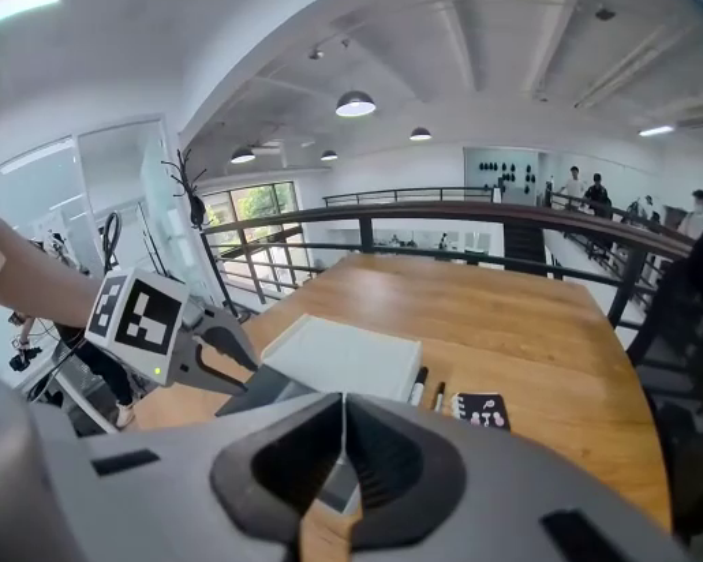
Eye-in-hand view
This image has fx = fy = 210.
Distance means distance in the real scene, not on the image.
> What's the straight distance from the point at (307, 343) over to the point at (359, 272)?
about 0.49m
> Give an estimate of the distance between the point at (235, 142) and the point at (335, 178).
about 3.63m
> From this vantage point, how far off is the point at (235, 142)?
about 3.85m
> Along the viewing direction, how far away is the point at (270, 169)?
about 4.83m
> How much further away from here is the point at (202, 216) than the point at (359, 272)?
about 0.81m
